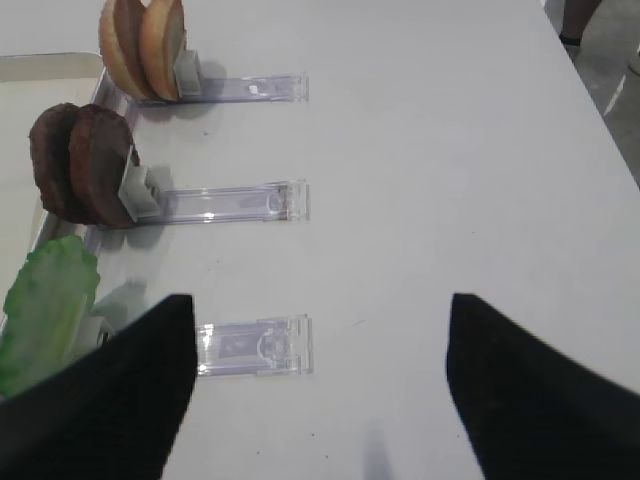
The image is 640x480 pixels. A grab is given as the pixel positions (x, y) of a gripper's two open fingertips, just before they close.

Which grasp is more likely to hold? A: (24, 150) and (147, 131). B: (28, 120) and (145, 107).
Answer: A

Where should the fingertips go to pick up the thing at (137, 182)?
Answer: [[18, 169], [138, 149]]

